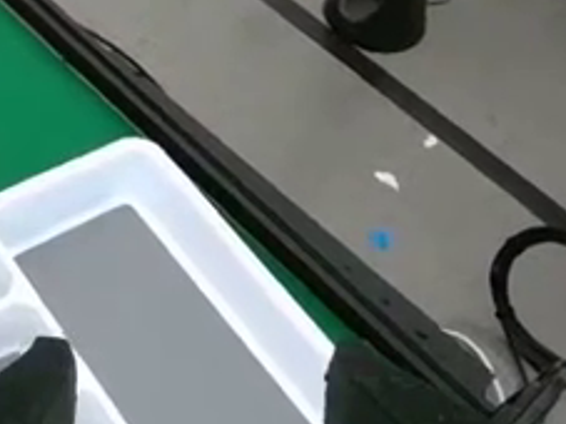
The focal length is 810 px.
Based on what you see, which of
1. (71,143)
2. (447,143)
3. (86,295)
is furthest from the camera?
(447,143)

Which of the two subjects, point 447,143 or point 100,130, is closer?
point 100,130

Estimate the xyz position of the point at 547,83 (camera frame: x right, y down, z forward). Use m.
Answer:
(0.639, -0.319, 2.174)

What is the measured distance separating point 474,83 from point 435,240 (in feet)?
1.724

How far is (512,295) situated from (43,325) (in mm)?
1373

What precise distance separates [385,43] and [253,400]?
5.589 feet

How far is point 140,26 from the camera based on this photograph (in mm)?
1928

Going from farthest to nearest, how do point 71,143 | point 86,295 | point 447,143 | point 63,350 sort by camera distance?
1. point 447,143
2. point 71,143
3. point 86,295
4. point 63,350

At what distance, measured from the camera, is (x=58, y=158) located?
0.548 m

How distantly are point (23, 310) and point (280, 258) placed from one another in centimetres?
17.6

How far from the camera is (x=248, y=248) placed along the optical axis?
1.790 ft

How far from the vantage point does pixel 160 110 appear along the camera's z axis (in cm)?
58.1

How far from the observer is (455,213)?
1.823 metres

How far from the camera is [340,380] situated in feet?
0.326

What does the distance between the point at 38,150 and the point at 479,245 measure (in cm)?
137.0

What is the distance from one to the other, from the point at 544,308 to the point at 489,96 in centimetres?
61.3

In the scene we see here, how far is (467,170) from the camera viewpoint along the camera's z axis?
1911 mm

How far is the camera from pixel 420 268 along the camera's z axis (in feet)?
5.610

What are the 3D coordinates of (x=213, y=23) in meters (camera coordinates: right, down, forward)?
(-0.179, -0.463, 1.996)

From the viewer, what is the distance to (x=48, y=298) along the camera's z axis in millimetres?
477

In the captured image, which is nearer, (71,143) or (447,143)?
(71,143)

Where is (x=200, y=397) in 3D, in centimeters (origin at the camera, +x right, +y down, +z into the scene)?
(-4.9, 10.9, 46.9)

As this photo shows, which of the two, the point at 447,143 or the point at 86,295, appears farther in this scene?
the point at 447,143
